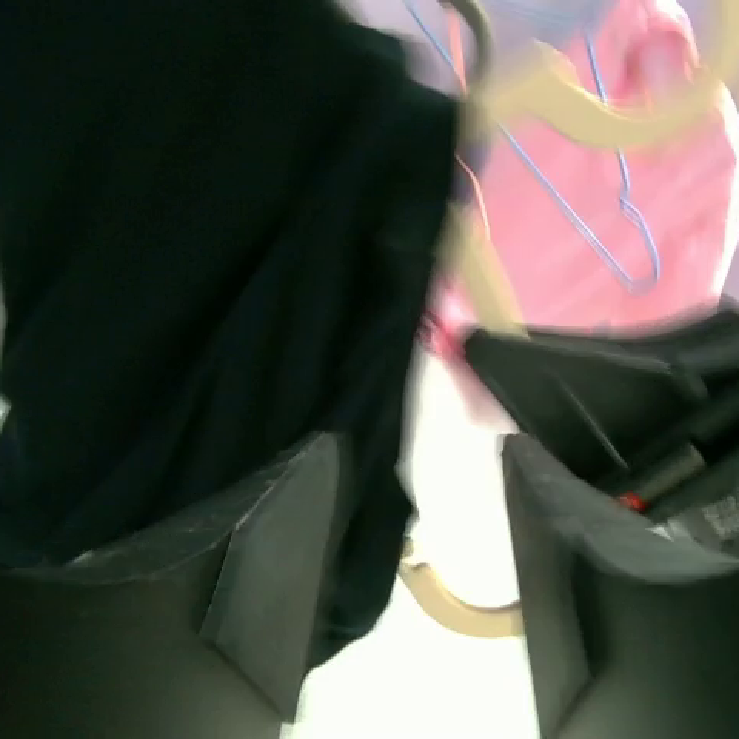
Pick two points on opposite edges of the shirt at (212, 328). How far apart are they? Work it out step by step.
True size: about 13.8 cm
Opposite edges: (3, 328), (419, 328)
Apparent size = 419 - 3 = 416 px
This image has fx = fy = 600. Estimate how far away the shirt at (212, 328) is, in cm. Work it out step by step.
Distance = focal length * true size / apparent size = 600 * 13.8 / 416 = 19.9 cm
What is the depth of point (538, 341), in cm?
23.7
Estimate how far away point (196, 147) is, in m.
0.184
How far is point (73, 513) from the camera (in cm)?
21.8
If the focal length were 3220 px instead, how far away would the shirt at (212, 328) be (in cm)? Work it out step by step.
Distance = focal length * true size / apparent size = 3220 * 13.8 / 416 = 106.8 cm
